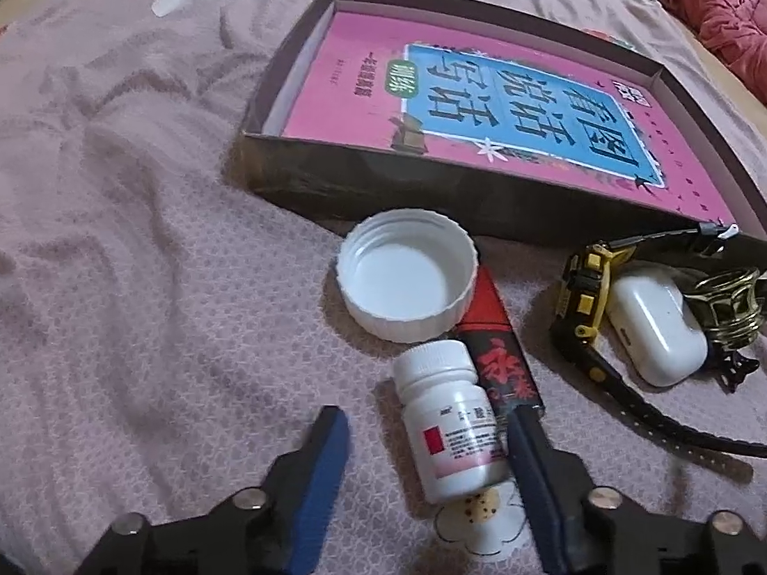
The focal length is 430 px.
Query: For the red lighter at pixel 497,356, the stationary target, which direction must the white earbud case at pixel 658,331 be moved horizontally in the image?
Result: left
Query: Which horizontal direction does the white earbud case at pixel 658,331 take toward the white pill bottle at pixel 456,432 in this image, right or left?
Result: left
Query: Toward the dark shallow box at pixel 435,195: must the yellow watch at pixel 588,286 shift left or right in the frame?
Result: left
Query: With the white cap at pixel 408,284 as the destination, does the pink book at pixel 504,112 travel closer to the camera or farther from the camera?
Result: closer
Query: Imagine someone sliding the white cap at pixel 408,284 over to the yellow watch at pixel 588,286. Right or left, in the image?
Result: right
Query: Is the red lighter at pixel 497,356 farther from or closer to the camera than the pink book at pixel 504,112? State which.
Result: closer
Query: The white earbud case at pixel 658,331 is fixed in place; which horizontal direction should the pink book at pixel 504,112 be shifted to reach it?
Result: right
